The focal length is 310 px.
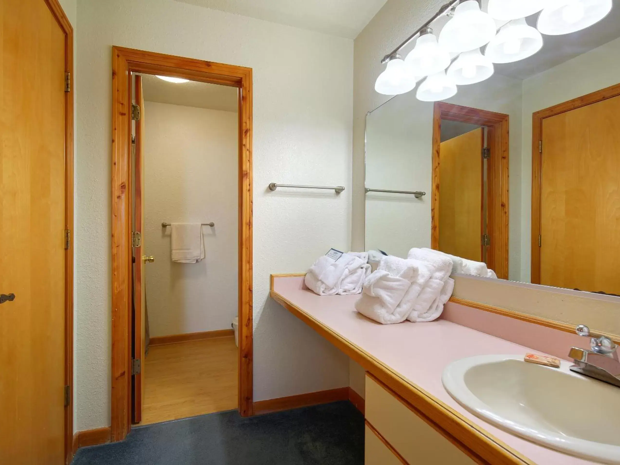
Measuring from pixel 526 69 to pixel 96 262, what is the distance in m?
2.04

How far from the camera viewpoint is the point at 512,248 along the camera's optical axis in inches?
42.9

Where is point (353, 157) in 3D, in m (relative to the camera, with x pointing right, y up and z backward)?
(0.30, 0.51, -2.11)

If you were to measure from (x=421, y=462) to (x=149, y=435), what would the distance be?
1.63m

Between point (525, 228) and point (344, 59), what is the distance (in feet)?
5.33

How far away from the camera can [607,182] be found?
83cm

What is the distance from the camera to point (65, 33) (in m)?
1.44

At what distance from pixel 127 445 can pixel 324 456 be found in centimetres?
102

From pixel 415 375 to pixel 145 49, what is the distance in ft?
6.50

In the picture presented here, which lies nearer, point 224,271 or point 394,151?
point 394,151

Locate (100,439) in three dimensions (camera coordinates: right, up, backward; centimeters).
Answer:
(-109, -108, -161)

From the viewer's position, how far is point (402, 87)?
1552 millimetres

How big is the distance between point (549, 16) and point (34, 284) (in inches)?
77.5

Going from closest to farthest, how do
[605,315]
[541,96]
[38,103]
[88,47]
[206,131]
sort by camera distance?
1. [605,315]
2. [541,96]
3. [38,103]
4. [88,47]
5. [206,131]

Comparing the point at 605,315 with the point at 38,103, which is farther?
the point at 38,103

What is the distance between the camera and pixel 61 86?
4.64 feet

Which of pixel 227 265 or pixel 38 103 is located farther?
pixel 227 265

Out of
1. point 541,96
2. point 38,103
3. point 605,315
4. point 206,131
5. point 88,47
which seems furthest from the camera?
point 206,131

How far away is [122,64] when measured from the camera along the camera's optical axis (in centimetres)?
162

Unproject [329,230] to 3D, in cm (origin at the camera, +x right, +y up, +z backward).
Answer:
(13, 1, -206)

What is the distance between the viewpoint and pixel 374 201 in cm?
190

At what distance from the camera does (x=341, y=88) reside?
209cm

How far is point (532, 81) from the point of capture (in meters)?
1.02
